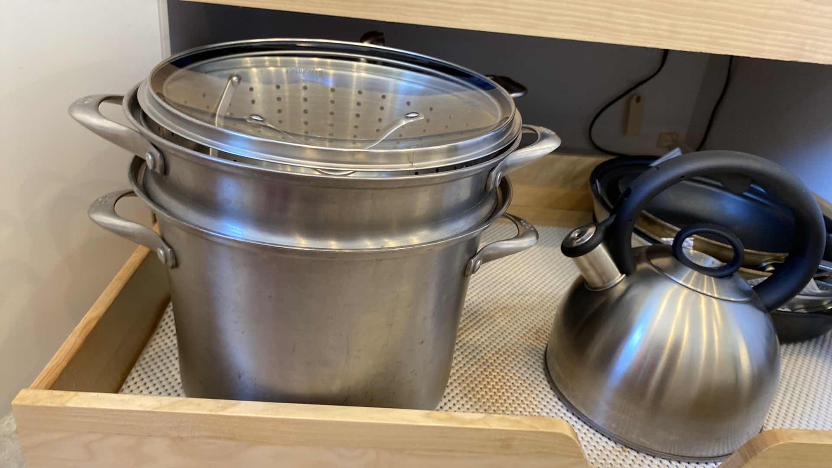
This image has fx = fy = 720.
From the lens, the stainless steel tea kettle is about 51 cm away.
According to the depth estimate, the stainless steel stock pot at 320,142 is 43 cm from the camera.
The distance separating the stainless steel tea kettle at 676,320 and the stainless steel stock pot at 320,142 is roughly 28 cm.
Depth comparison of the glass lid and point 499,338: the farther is point 499,338.
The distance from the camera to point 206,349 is 49 cm.
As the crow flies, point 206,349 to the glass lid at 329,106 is 20 cm.
